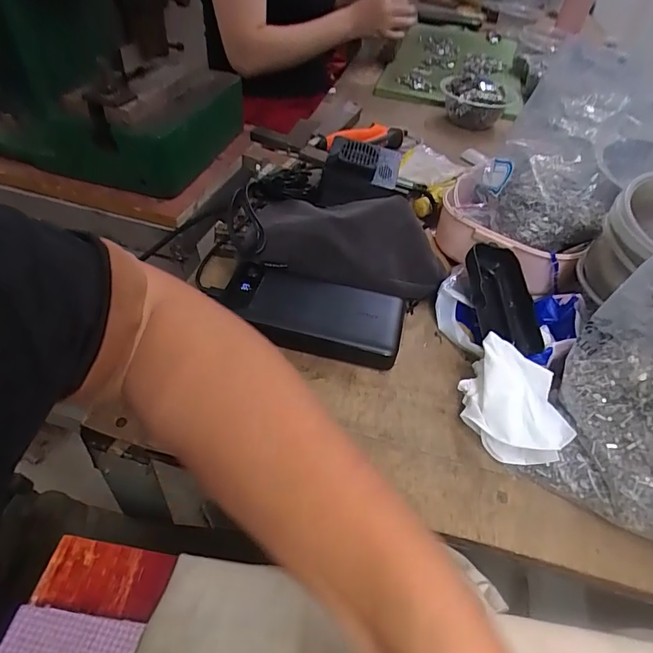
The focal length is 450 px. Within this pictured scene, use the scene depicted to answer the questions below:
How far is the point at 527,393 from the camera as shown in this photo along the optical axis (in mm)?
326

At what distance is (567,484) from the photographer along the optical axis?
12.02 inches

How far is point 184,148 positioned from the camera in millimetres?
599

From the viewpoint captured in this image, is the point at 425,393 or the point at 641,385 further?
the point at 425,393

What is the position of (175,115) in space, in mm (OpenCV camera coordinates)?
(-198, -276, 594)

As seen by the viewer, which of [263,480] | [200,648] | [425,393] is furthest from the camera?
[425,393]

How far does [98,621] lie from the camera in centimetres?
26.3

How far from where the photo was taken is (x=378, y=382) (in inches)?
14.53

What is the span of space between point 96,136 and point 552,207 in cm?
53.9

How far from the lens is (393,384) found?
0.37 metres

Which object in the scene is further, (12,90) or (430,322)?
(12,90)

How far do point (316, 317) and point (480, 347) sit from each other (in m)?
0.14

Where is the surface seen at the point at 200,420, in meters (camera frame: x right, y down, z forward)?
(-0.058, 0.043, 0.208)

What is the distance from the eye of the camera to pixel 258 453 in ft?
0.59

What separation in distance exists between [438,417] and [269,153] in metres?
0.41

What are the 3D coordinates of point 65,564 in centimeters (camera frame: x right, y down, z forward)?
(-16.6, 15.1, 28.8)

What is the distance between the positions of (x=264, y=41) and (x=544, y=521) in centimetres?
101.0

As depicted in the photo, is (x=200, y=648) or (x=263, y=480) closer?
(x=263, y=480)

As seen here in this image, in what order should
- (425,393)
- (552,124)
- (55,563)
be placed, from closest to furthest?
(55,563)
(425,393)
(552,124)

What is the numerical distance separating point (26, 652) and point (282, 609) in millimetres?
141

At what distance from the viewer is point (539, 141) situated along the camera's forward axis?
424 millimetres

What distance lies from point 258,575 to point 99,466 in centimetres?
15.2

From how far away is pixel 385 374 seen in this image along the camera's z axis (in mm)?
375
